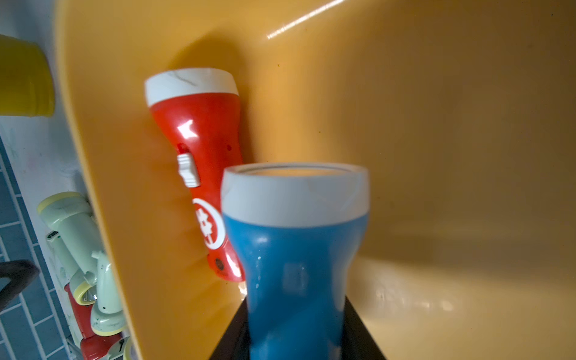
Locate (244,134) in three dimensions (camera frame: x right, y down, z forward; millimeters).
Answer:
(-29, -28, 137)

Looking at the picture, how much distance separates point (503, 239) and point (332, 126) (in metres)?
0.086

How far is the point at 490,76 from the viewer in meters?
0.078

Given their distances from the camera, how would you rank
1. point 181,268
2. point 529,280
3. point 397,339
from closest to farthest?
point 529,280, point 397,339, point 181,268

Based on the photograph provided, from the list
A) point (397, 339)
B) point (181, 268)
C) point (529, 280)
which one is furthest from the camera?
point (181, 268)

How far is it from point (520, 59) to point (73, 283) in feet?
1.506

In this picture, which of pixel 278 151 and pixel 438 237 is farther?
pixel 278 151

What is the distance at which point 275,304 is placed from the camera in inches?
2.37

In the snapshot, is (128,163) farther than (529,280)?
Yes

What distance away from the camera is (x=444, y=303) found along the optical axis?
9.8cm

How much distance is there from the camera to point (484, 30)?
0.251ft

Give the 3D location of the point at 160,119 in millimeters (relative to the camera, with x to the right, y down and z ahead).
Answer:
(-67, -29, 109)

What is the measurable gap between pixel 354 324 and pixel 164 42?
0.489 feet

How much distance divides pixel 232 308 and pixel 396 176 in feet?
0.502

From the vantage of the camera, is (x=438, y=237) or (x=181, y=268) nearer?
(x=438, y=237)

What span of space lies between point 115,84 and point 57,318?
2.762 ft

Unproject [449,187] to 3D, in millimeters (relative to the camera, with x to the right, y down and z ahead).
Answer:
(72, 3, 89)

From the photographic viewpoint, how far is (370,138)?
10.1 cm

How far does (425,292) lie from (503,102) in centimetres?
8.5

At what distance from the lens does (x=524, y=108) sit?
0.246 feet

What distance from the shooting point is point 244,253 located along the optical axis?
6.4cm

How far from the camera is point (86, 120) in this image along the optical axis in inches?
4.07

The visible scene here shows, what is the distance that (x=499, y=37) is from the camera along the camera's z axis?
7.5 centimetres
